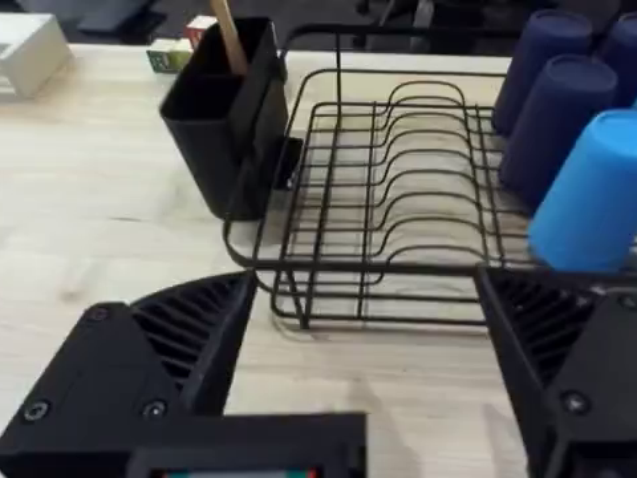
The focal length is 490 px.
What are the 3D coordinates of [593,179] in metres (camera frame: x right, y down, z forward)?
(0.178, -0.038, 0.300)

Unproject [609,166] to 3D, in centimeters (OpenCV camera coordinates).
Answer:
(18.1, -4.5, 28.8)

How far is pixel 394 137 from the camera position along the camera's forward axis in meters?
0.501

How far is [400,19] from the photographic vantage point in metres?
2.375

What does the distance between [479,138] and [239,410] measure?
1.154 ft

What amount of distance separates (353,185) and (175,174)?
0.175m

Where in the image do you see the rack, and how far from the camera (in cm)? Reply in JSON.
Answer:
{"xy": [392, 173], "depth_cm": 46.9}

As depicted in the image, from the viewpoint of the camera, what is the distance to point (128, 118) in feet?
1.826

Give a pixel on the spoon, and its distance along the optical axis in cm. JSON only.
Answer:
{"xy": [227, 32], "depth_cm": 40.9}

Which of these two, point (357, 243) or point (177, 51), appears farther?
point (177, 51)

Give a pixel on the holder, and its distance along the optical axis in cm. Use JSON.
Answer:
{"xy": [227, 126], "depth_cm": 32.0}

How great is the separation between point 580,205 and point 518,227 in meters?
0.096

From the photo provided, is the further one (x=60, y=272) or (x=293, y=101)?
(x=293, y=101)

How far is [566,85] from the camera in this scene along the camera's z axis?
12.97 inches

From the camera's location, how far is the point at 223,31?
40.9 cm

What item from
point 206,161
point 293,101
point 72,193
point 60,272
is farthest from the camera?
point 293,101

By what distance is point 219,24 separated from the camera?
1.343 ft

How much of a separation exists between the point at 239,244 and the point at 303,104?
21.5cm

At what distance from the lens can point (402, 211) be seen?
43.4cm

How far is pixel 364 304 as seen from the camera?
0.371 metres
